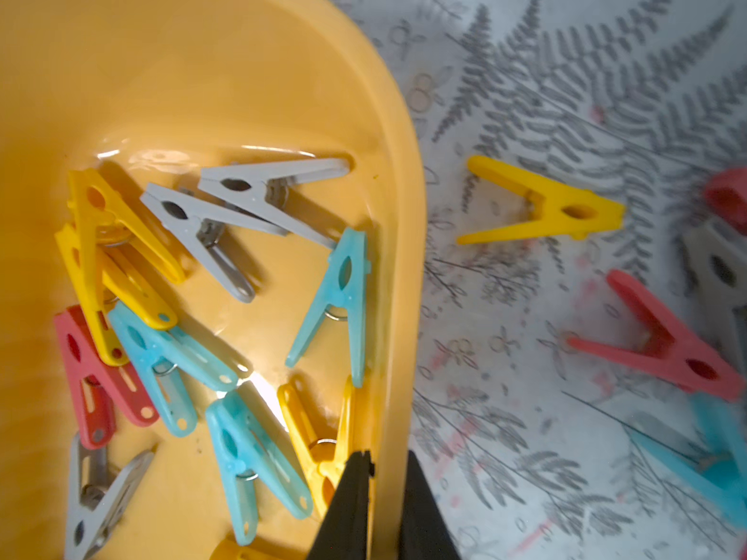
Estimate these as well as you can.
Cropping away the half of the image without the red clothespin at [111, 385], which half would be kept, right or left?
left

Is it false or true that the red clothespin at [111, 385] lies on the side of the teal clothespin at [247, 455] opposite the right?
true

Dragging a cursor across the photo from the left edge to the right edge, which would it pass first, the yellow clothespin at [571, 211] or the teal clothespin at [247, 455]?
the teal clothespin

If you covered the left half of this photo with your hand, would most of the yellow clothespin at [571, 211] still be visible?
yes

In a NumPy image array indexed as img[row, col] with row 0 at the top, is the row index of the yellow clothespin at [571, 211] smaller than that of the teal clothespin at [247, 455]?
yes

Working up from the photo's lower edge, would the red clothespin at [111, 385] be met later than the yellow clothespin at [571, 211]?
no

